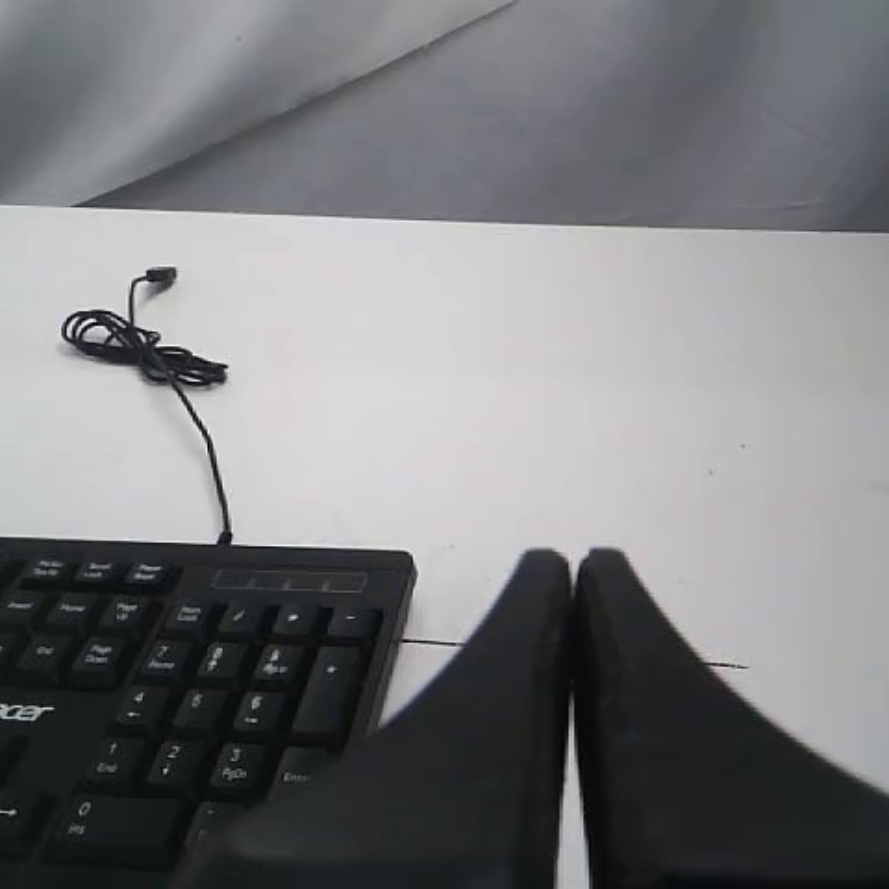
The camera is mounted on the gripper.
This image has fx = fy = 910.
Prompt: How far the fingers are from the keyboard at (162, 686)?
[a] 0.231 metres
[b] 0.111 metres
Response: a

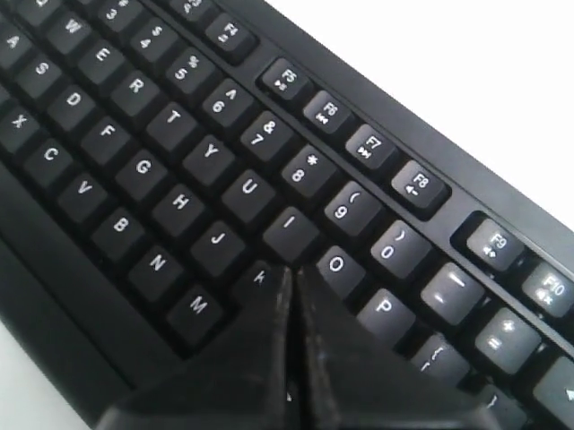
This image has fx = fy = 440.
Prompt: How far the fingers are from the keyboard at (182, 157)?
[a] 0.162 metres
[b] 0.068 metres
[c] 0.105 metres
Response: b

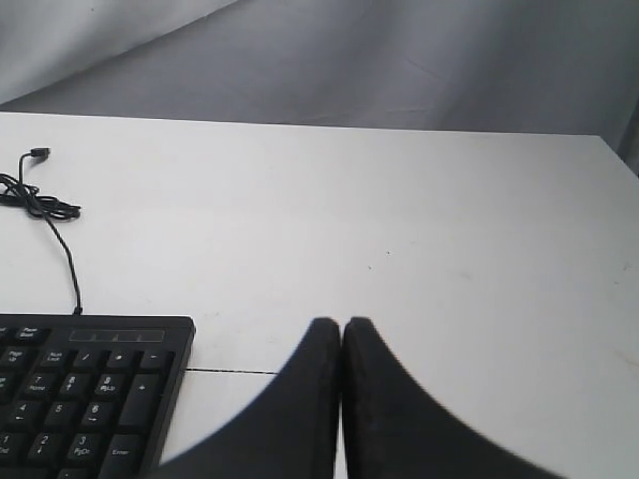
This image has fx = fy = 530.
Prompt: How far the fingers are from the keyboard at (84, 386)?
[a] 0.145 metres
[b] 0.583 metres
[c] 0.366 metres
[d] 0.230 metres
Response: d

